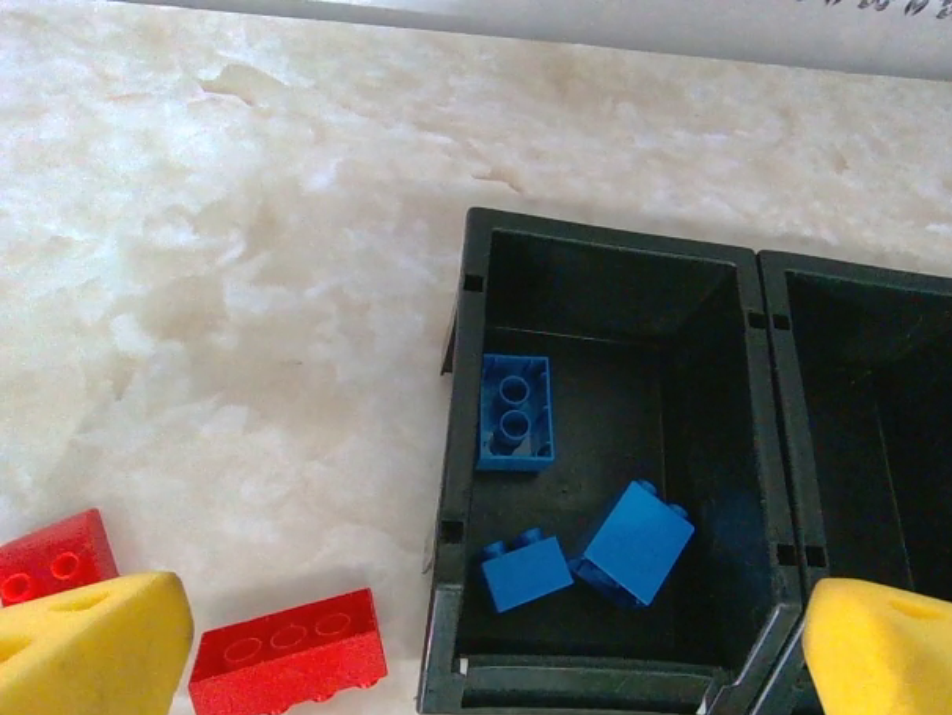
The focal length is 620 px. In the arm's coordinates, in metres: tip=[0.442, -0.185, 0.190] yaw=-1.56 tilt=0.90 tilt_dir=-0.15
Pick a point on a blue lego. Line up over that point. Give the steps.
Blue lego: pixel (626, 561)
Going straight down, the gripper lands at: (424, 637)
Error right in the picture ≈ 0.079 m
Error up in the picture ≈ 0.029 m
Picture right, in the arm's axes = (cos(yaw), sin(yaw)) = (cos(-1.56), sin(-1.56)) = (0.011, -1.000)
Picture up, in the arm's axes = (-sin(yaw), cos(yaw)) = (1.000, 0.011)
Move = error right × picture right + error up × picture up = 0.079 × (0.011, -1.000) + 0.029 × (1.000, 0.011) = (0.030, -0.079) m
Goal = tip + move = (0.442, -0.185) + (0.030, -0.079) = (0.472, -0.264) m
Length of the move = √(0.030² + (-0.079)²) = 0.085 m
Lined up before moving (within 0.02 m)? 0.085 ≥ 0.02, so no
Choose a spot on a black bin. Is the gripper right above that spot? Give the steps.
Black bin: pixel (648, 322)
Going straight down, the gripper lands at: (424, 637)
Error right in the picture ≈ 0.101 m
Error up in the picture ≈ 0.141 m
Picture right, in the arm's axes = (cos(yaw), sin(yaw)) = (cos(-1.56), sin(-1.56)) = (0.011, -1.000)
Picture up, in the arm's axes = (-sin(yaw), cos(yaw)) = (1.000, 0.011)
Move = error right × picture right + error up × picture up = 0.101 × (0.011, -1.000) + 0.141 × (1.000, 0.011) = (0.142, -0.099) m
Goal = tip + move = (0.442, -0.185) + (0.142, -0.099) = (0.584, -0.284) m
Length of the move = √(0.142² + (-0.099)²) = 0.173 m
Lined up (within 0.02 m)? 0.173 ≥ 0.02, so no
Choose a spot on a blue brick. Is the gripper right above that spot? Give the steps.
Blue brick: pixel (514, 401)
Going straight down, the gripper lands at: (424, 637)
Error right in the picture ≈ 0.036 m
Error up in the picture ≈ 0.096 m
Picture right, in the arm's axes = (cos(yaw), sin(yaw)) = (cos(-1.56), sin(-1.56)) = (0.011, -1.000)
Picture up, in the arm's axes = (-sin(yaw), cos(yaw)) = (1.000, 0.011)
Move = error right × picture right + error up × picture up = 0.036 × (0.011, -1.000) + 0.096 × (1.000, 0.011) = (0.096, -0.035) m
Goal = tip + move = (0.442, -0.185) + (0.096, -0.035) = (0.538, -0.220) m
Length of the move = √(0.096² + (-0.035)²) = 0.102 m
Lined up (within 0.02 m)? 0.102 ≥ 0.02, so no
